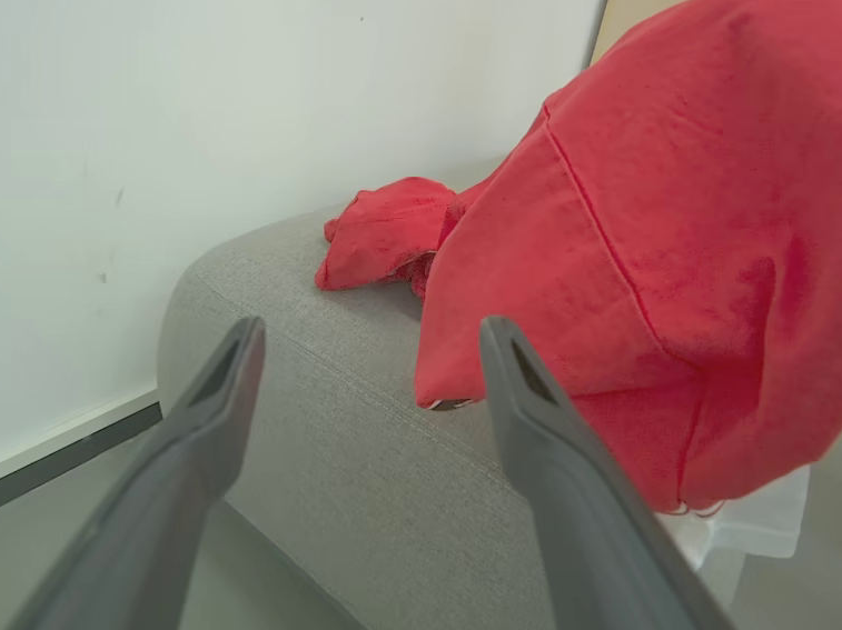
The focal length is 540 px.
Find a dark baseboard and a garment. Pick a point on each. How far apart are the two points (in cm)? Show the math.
Dark baseboard: pixel (18, 482), depth ≈ 63.3 cm
Garment: pixel (695, 235), depth ≈ 18.6 cm
Difference in the image plane ≈ 58.7 cm
Depth difference = 63.3 - 18.6 = 44.7 cm
Total distance = √(difference in the image plane² + depth difference²) = √(58.7² + 44.7²) = 73.8 cm
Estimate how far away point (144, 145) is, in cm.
59.7
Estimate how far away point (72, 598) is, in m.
0.059
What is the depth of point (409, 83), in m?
0.900
